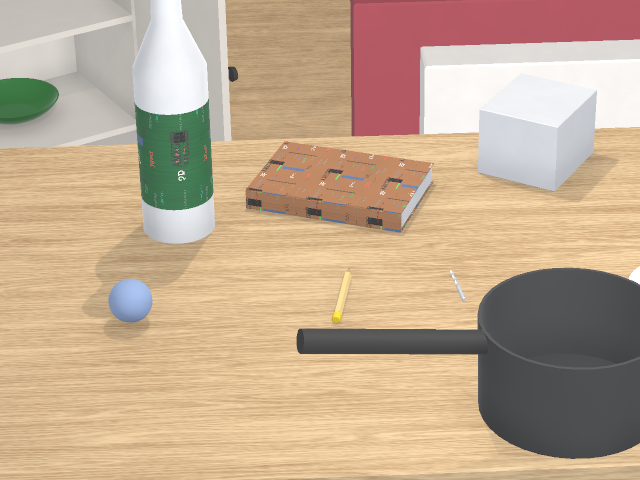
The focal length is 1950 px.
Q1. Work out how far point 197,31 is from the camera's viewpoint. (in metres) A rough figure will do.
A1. Estimated at 3.5 m.

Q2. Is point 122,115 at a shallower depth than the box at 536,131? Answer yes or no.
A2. No.

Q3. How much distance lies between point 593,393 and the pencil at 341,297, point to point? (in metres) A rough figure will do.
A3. About 0.3 m apart.

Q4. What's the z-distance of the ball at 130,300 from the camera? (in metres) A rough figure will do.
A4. Depth: 1.9 m.

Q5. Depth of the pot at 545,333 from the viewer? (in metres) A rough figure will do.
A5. That's 1.8 m.

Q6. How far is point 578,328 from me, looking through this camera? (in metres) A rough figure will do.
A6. It's about 1.8 m away.

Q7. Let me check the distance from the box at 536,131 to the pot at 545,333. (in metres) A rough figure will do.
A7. Just about 0.3 m.

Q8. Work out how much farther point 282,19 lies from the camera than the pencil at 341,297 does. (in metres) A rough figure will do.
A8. Point 282,19 sits 2.9 m further back.

